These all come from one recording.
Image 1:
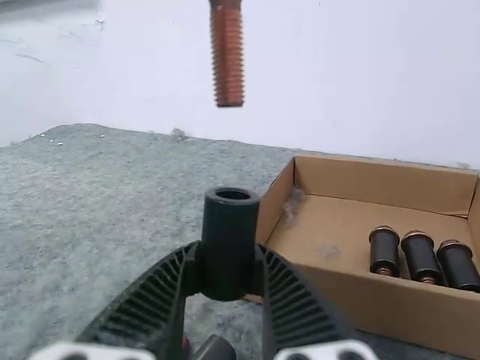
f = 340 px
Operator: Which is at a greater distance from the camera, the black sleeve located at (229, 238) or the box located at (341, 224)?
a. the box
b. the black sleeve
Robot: a. the box
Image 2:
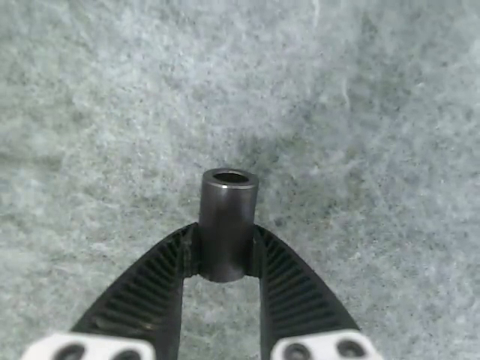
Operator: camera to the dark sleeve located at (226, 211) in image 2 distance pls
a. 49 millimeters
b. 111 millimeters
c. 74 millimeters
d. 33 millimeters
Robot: b. 111 millimeters
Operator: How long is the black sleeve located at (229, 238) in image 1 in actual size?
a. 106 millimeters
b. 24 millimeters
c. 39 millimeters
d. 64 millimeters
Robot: c. 39 millimeters
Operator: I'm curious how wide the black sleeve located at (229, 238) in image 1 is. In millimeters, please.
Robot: 18 millimeters
